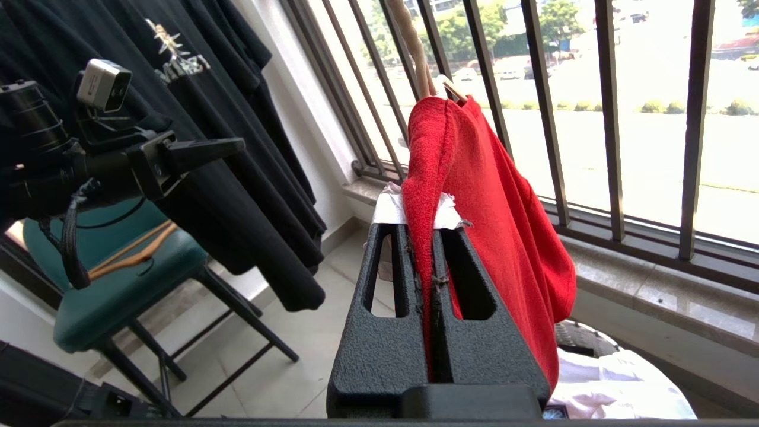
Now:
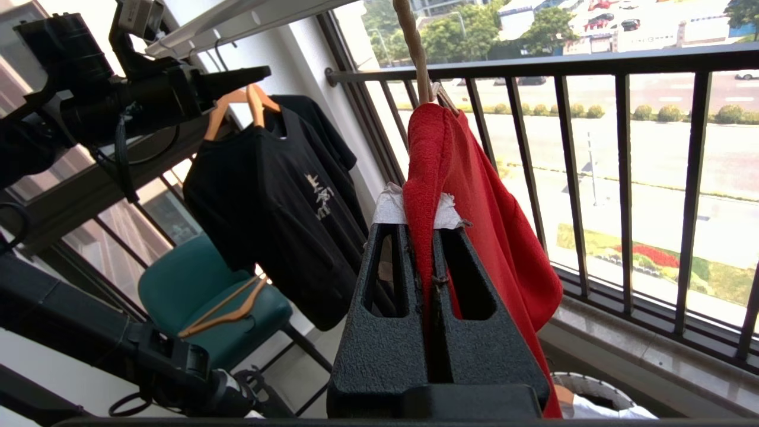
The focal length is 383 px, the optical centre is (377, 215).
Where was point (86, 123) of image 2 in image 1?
moved
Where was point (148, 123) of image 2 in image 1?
moved
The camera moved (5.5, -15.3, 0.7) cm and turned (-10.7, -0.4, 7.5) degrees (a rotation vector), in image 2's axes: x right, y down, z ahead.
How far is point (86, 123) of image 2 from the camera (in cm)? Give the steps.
Same point in image 1: it moved, so can't triangulate
Estimated depth ~ 41.7 cm
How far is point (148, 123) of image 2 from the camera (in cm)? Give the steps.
Same point in image 1: it moved, so can't triangulate
Estimated depth ~ 44.7 cm
